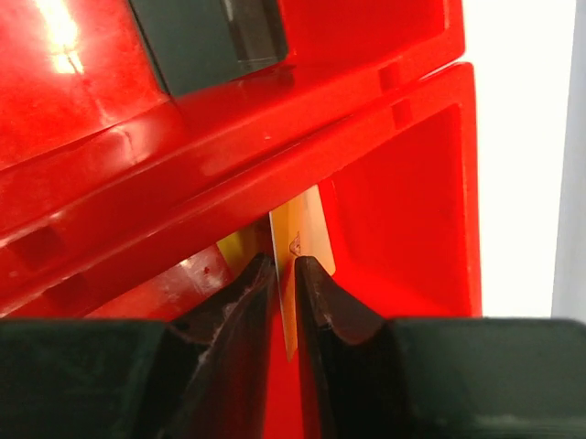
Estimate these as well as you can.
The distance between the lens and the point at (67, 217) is 0.064 m.
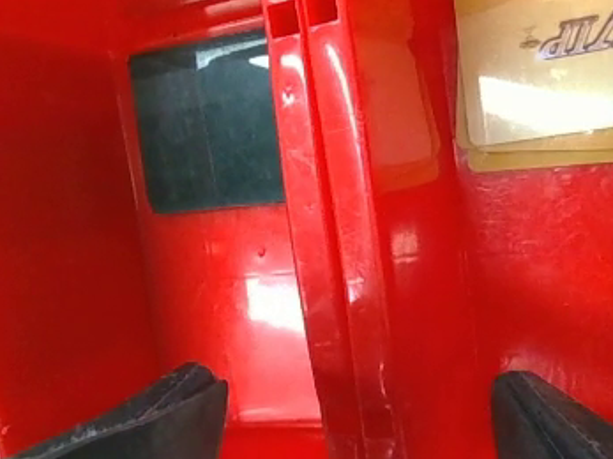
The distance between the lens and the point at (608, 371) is 0.200 m.
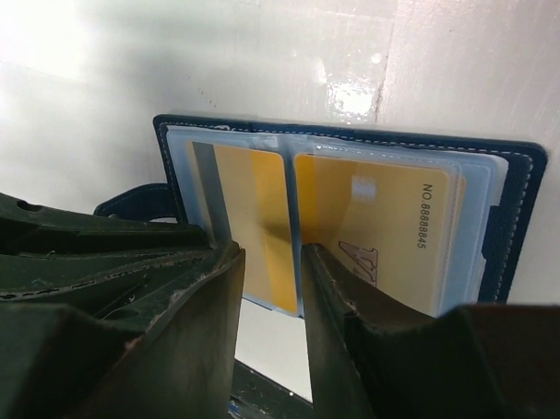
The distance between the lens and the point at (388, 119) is 0.123 m.
